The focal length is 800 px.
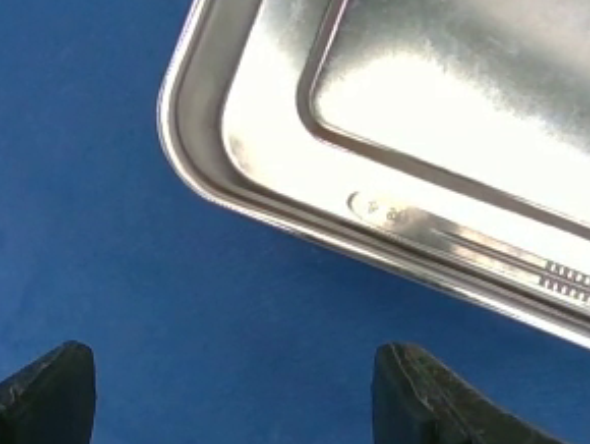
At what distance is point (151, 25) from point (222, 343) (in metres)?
0.118

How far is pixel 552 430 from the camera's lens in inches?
10.72

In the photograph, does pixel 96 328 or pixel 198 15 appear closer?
pixel 198 15

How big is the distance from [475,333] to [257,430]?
0.085m

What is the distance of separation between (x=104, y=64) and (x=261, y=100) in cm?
6.1

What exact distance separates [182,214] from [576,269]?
0.457 feet

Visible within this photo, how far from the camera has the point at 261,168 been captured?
28.8 centimetres

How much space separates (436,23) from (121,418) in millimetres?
181

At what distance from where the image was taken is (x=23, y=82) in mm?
300

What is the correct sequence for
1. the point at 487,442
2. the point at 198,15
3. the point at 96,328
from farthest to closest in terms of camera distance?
the point at 96,328
the point at 198,15
the point at 487,442

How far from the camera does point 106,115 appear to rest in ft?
0.971

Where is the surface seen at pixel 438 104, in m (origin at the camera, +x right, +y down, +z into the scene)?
(0.049, -0.040, 0.280)

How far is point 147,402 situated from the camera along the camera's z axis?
29.1cm

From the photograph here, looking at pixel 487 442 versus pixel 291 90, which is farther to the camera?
pixel 291 90

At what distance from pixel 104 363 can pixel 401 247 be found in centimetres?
11.7

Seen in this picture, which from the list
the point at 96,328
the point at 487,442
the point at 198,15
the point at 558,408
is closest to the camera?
the point at 487,442

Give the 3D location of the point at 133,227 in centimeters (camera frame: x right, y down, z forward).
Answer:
(-6.0, 0.2, 29.4)

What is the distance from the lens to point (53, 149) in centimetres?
29.8

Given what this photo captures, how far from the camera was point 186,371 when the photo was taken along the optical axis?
289 mm

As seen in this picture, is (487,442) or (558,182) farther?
(558,182)

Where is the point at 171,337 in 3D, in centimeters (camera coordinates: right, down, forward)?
(-4.5, 4.2, 29.1)

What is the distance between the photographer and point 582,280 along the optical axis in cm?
27.3

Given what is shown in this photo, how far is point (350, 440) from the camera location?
0.281 m
